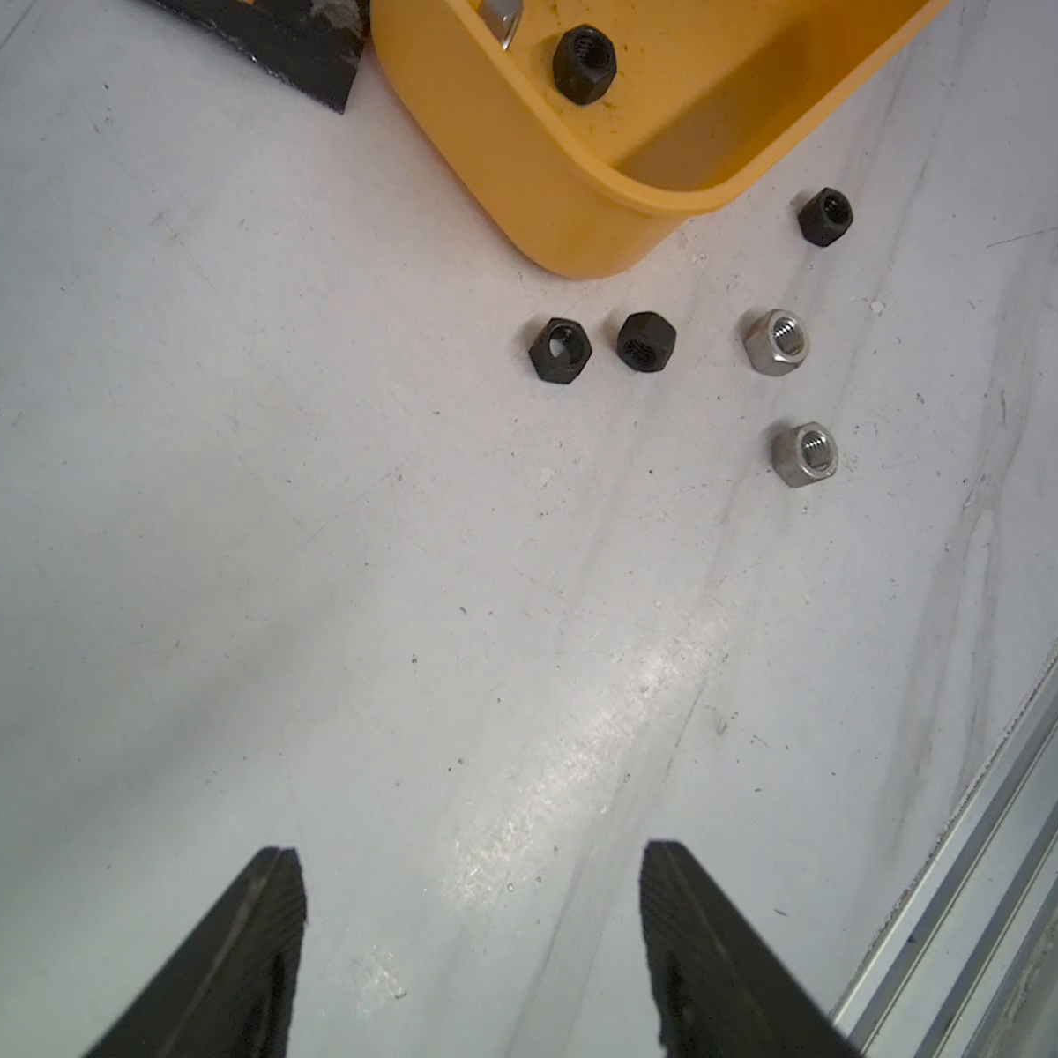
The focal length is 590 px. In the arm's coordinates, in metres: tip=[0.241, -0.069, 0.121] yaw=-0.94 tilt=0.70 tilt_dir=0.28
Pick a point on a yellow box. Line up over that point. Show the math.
Yellow box: at (735, 75)
Spot straight below the gripper: (357, 751)
Error right in the image: about 0.170 m
Error up in the image: about 0.281 m
Image right, in the arm's axes = (cos(yaw), sin(yaw)) = (cos(-0.94), sin(-0.94)) = (0.590, -0.808)
Image up, in the arm's axes = (-sin(yaw), cos(yaw)) = (0.808, 0.590)
Move = error right * image right + error up * image up = 0.170 * (0.590, -0.808) + 0.281 * (0.808, 0.590) = (0.327, 0.028) m
Target = tip + move = (0.241, -0.069) + (0.327, 0.028) = (0.568, -0.041) m
Length of the move = sqrt(0.327^2 + 0.028^2) = 0.328 m
Lined up to begin with (within 0.02 m)? 0.328 >= 0.02, so no
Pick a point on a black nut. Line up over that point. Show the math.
Black nut: at (582, 63)
Spot straight below the gripper: (357, 751)
Error right in the image: about 0.081 m
Error up in the image: about 0.248 m
Image right, in the arm's axes = (cos(yaw), sin(yaw)) = (cos(-0.94), sin(-0.94)) = (0.590, -0.808)
Image up, in the arm's axes = (-sin(yaw), cos(yaw)) = (0.808, 0.590)
Move = error right * image right + error up * image up = 0.081 * (0.590, -0.808) + 0.248 * (0.808, 0.590) = (0.248, 0.081) m
Target = tip + move = (0.241, -0.069) + (0.248, 0.081) = (0.489, 0.012) m
Length of the move = sqrt(0.248^2 + 0.081^2) = 0.261 m
Lined up to begin with (within 0.02 m)? 0.261 >= 0.02, so no
